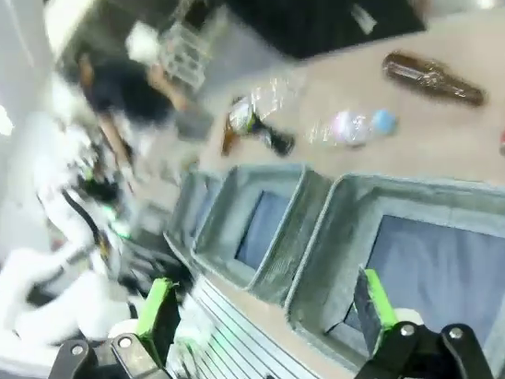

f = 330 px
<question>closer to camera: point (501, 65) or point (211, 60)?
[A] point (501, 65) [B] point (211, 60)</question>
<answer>[A]</answer>
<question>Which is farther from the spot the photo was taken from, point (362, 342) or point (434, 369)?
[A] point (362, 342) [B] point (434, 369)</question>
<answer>[A]</answer>
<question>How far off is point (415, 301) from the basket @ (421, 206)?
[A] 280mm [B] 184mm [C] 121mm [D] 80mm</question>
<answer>[C]</answer>
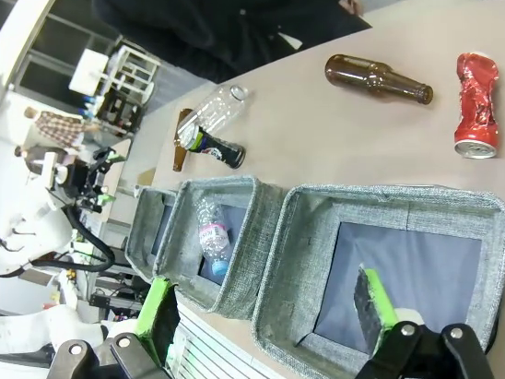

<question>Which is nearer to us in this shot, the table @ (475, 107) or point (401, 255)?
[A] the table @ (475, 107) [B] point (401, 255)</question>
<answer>[A]</answer>
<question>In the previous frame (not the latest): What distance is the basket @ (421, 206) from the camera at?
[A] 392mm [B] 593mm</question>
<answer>[A]</answer>
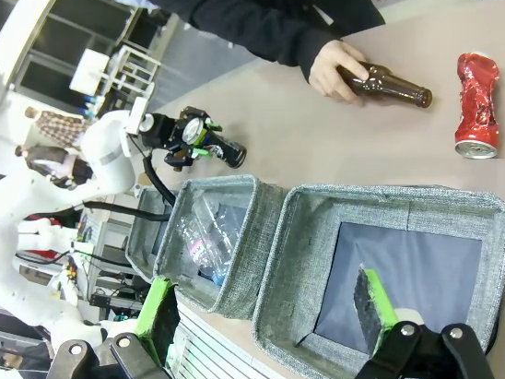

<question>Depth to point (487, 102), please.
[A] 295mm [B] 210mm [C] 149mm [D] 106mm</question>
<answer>[A]</answer>
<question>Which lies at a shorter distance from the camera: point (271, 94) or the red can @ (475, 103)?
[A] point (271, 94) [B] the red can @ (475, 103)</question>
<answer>[B]</answer>
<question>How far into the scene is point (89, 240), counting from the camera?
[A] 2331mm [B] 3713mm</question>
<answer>[A]</answer>
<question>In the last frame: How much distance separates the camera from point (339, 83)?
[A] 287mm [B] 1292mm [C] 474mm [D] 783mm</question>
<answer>[C]</answer>
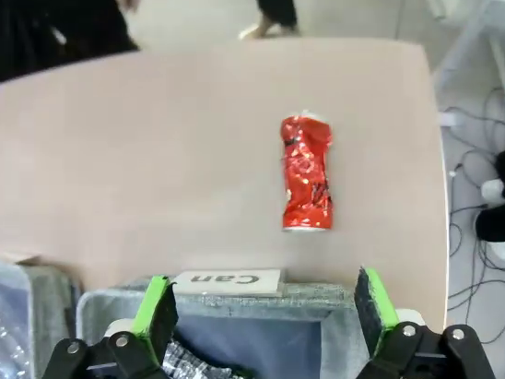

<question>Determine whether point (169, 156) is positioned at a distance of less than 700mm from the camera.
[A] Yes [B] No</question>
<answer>[A]</answer>
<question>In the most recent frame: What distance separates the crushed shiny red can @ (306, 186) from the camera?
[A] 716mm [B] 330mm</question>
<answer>[B]</answer>
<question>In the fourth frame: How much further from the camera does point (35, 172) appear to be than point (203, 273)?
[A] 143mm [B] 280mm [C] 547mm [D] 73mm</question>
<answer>[D]</answer>
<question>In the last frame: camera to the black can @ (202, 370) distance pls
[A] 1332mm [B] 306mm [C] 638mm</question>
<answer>[B]</answer>
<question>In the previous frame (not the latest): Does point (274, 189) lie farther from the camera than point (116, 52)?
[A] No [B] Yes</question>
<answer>[A]</answer>
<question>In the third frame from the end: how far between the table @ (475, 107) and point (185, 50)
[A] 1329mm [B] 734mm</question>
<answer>[B]</answer>
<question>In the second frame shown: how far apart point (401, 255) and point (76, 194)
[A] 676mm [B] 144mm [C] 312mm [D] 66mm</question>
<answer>[A]</answer>
